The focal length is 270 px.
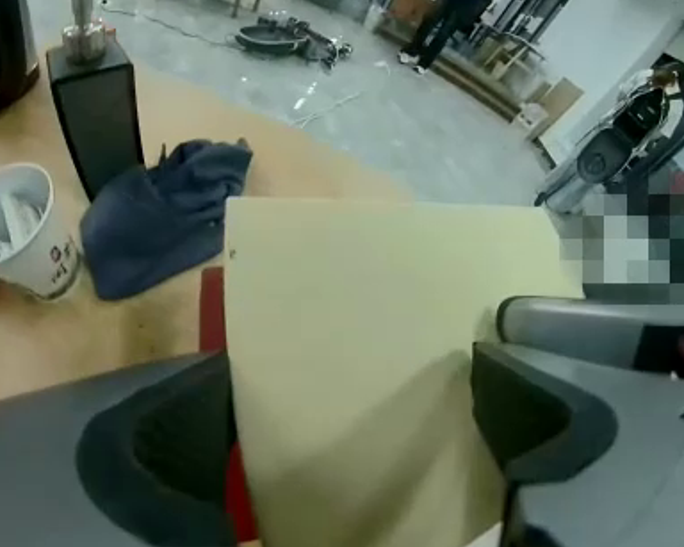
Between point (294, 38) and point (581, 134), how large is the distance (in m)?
3.320

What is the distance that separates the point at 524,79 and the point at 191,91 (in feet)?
16.015

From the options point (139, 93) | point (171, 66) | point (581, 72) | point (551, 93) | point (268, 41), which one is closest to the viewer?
point (139, 93)

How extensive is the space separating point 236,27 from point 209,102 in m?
1.834

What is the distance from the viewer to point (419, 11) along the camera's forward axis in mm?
2171

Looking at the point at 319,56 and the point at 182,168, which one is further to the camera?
the point at 319,56

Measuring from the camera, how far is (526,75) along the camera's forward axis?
9.503 ft

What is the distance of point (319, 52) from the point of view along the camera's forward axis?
54.82 inches

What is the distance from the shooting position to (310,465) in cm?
9.3

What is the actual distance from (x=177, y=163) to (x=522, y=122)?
12.665 ft

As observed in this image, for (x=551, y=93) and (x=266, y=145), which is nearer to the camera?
(x=266, y=145)

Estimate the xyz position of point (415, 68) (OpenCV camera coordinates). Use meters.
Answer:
(0.788, -2.162, 2.257)

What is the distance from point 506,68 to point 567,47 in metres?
1.012

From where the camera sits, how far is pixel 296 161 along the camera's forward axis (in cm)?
31.0

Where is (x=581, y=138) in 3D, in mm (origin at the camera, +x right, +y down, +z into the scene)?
(2845, -1465, 2203)

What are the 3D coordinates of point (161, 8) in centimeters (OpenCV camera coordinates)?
(-133.3, -176.5, 110.2)

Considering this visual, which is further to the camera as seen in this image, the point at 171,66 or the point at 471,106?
the point at 471,106

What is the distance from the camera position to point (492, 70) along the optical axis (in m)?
3.227

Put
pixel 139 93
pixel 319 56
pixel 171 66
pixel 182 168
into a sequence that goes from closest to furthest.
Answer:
1. pixel 182 168
2. pixel 139 93
3. pixel 171 66
4. pixel 319 56

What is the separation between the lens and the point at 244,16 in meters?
1.436

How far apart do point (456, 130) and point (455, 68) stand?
179.8 centimetres

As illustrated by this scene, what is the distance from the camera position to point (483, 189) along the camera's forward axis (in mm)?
1511

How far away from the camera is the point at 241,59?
1.141 meters
